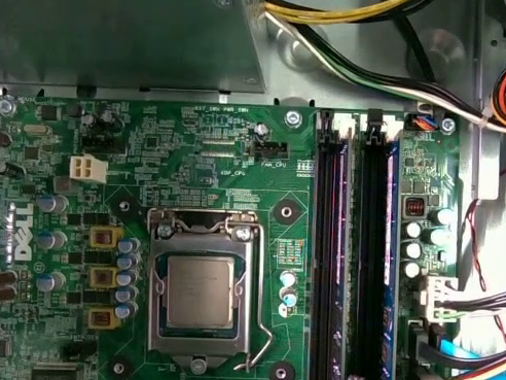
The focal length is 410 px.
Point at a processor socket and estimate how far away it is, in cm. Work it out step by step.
Location: (196, 289)
Edges: (199, 329), (200, 257)
Size in the image = sqrt((200 - 199)**2 + (329 - 257)**2) = 72 px
True size ~ 3.3 cm
Depth = focal length * true size / size in the image = 410 * 3.3 / 72 = 18.8 cm
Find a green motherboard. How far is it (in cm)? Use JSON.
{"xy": [192, 156], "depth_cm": 18.9}
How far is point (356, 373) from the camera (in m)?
0.19
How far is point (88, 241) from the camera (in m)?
0.19
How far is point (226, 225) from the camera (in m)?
0.19
